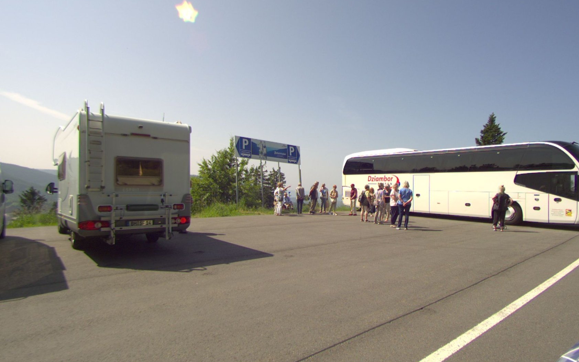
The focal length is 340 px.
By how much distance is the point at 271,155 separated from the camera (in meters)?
21.9

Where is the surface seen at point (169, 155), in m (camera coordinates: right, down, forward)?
(-2.68, -0.55, 7.72)

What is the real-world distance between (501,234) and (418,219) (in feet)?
16.2

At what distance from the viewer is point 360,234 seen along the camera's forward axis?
1076 cm

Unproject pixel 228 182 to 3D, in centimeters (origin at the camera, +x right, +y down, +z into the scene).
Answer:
(-398, 11, 2254)

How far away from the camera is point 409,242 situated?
927 centimetres

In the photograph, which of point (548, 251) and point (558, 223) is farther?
point (558, 223)

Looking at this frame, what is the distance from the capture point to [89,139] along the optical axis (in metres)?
6.70

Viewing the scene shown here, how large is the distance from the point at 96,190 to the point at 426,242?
817 centimetres

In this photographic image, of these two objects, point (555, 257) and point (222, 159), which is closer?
point (555, 257)

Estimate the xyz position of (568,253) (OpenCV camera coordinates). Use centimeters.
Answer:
(652, 163, 778)

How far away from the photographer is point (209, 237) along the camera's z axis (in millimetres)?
9821

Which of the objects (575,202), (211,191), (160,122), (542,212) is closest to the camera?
(160,122)

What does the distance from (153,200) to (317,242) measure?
4.25m

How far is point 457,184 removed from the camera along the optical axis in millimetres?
15901

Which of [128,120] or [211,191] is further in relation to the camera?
[211,191]

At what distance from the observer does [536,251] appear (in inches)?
314

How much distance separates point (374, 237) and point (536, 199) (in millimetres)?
8123

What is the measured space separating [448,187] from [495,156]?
2.70 metres

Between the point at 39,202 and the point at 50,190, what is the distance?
455 cm

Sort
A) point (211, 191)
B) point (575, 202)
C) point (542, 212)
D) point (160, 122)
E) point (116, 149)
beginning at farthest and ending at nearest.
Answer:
point (211, 191), point (542, 212), point (575, 202), point (160, 122), point (116, 149)

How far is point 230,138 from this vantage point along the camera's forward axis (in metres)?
23.4

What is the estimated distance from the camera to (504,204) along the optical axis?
1215cm
